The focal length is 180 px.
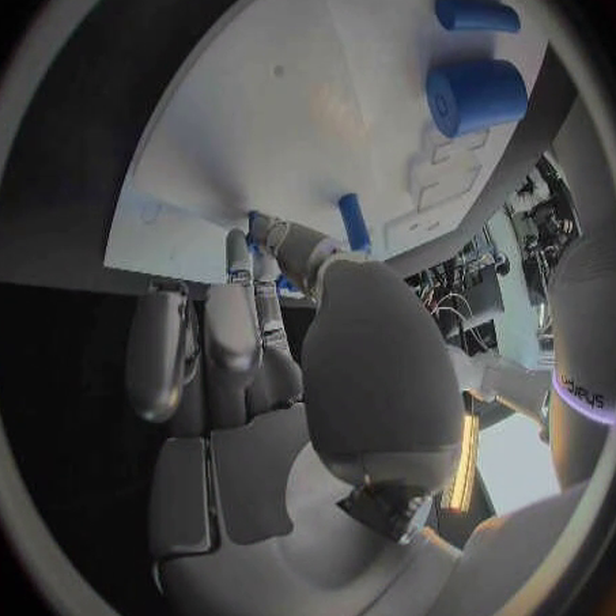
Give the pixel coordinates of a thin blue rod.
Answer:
(479,12)

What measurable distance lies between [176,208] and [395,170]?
173 millimetres

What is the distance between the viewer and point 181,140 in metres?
0.062

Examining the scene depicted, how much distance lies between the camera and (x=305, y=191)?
0.131m

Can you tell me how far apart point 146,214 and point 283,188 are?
0.333 feet

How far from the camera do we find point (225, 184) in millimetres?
100

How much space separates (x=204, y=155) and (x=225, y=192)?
0.030 metres

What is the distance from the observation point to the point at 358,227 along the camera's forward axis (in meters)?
0.127

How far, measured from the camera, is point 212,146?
0.074 meters

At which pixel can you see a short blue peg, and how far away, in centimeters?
(352, 223), 12.9 centimeters

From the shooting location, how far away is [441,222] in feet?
0.792

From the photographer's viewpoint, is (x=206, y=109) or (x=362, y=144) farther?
(x=362, y=144)

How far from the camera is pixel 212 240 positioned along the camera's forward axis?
149 millimetres

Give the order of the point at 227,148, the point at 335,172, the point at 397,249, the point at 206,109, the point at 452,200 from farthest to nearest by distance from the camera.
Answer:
the point at 397,249
the point at 452,200
the point at 335,172
the point at 227,148
the point at 206,109

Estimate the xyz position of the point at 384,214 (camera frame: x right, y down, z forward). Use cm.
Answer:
(8.7, -8.5, 18.8)

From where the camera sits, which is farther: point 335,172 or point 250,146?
point 335,172

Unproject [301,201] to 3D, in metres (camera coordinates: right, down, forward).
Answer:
(-0.005, -0.070, 0.141)

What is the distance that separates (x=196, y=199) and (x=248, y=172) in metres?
0.039

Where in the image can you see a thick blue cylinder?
(476, 98)

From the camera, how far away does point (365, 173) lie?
0.127 metres
